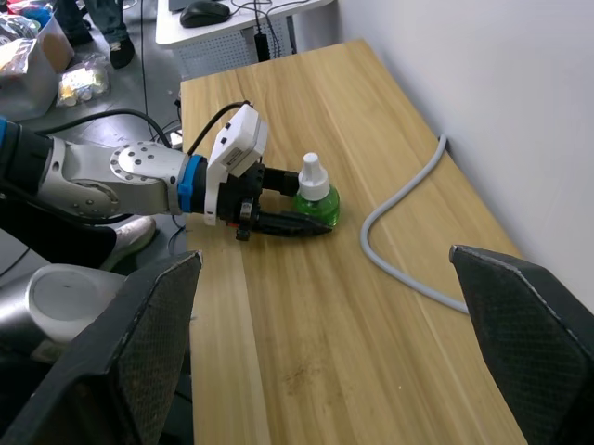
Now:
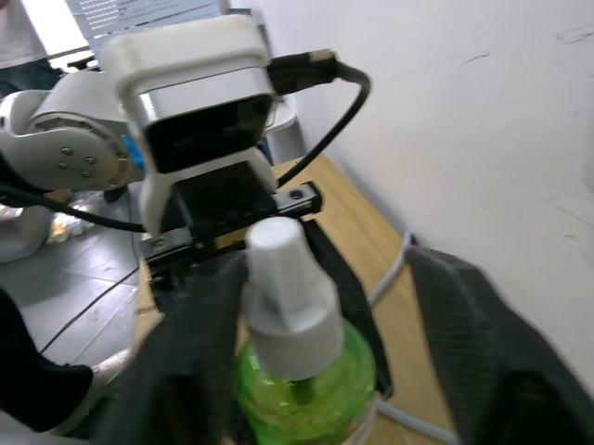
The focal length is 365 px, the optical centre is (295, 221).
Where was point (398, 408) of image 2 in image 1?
[416, 283]
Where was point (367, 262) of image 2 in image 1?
[400, 159]
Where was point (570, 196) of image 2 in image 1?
out of view
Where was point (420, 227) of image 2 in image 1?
[456, 131]
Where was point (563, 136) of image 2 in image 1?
out of view
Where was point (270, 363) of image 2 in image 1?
moved
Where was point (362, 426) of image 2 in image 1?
moved
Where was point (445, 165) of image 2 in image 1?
[502, 72]
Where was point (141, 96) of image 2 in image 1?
moved
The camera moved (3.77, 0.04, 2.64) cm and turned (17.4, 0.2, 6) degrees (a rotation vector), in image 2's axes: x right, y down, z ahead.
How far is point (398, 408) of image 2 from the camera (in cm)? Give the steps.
Same point in image 1: (416, 283)
Lens distortion: small
Without the rotation = (416, 283) rotated by (-17.4, -0.2, -6) degrees = (439, 392)
Disparity in x = 439 − 398 = 41 px
Pixels from centre = 439 − 295 = 144 px
Depth = (focal length × move right − pixels from centre × move ahead) ÷ disparity = (365 × 3.77 − 144 × 2.64) ÷ 41 = (1376.05 − 380.16) ÷ 41 = 995.89 ÷ 41 = 24.3 cm
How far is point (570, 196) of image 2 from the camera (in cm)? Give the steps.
Same point in image 1: out of view, so can't triangulate
Depth by eye ≈ 19.1 cm
